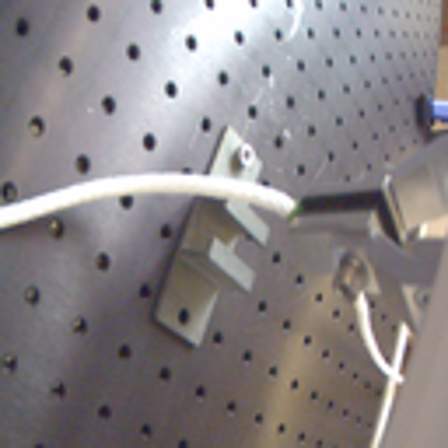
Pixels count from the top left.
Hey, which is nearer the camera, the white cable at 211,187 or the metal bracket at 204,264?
white cable
